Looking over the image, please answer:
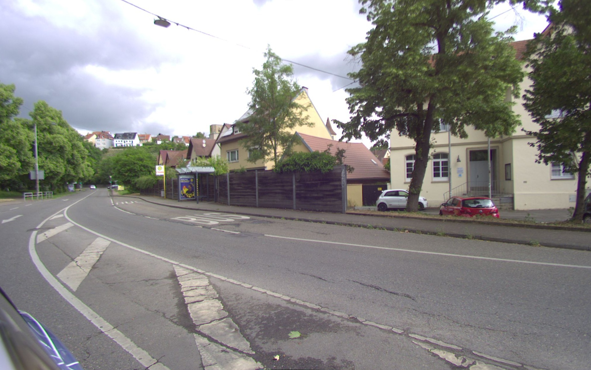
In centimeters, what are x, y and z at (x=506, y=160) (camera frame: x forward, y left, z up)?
(2139, -1501, 156)

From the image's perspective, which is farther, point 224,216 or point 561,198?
point 561,198

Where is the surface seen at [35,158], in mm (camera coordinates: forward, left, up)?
(42831, 35585, 3395)

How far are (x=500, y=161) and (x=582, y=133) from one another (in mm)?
16068

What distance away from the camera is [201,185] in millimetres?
26012

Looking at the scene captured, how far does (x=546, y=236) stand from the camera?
7.29 meters

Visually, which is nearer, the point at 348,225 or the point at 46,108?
the point at 348,225

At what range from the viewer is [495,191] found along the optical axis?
21961 millimetres

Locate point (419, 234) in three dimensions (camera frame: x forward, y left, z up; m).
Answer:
(8.69, -3.62, -1.39)

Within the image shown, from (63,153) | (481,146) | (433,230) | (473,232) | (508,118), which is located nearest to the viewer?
(473,232)

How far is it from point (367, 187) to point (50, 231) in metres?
21.3

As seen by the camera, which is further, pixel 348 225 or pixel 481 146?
pixel 481 146

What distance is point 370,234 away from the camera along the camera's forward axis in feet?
29.6

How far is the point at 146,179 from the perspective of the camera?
42.0m

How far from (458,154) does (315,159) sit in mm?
14476

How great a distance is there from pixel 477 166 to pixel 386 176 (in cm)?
1185

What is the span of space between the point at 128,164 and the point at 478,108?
4723 cm

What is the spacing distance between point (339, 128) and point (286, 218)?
550 centimetres

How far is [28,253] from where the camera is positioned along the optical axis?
730cm

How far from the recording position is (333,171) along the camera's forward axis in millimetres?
13614

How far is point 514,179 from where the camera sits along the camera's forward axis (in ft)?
64.7

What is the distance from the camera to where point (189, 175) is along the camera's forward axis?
82.5ft

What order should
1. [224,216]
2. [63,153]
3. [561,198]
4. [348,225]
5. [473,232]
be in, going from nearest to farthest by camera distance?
[473,232]
[348,225]
[224,216]
[561,198]
[63,153]
